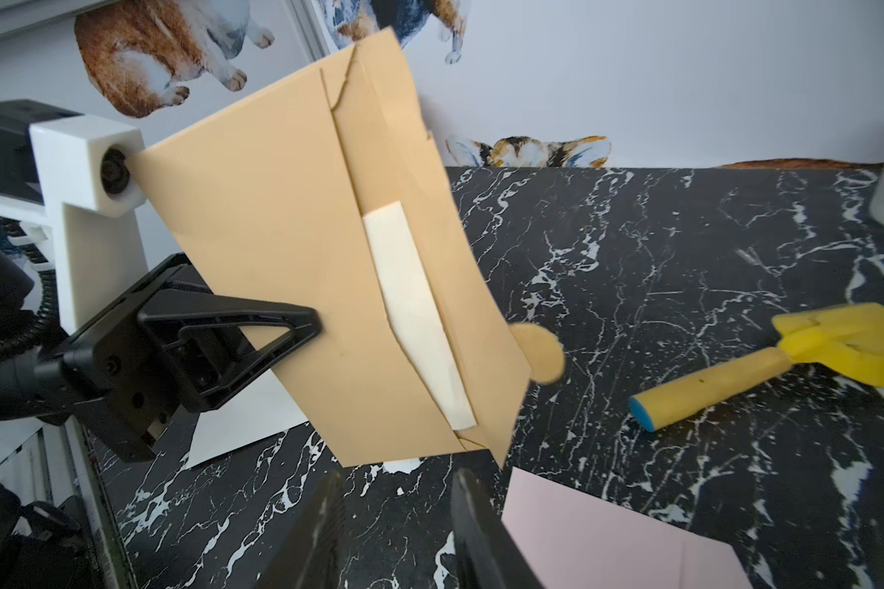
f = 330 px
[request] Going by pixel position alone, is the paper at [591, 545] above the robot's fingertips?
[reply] No.
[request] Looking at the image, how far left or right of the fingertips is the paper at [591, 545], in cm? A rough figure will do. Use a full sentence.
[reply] The arm's lateral step to align the jaws with the paper at [591, 545] is 13 centimeters to the right.
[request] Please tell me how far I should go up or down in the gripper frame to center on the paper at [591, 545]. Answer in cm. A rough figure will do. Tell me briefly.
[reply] It's 15 centimeters down.
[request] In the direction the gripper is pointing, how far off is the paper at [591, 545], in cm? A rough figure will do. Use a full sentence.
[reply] The forward distance from the fingertips along the gripper's axis to the paper at [591, 545] is 7 centimeters.
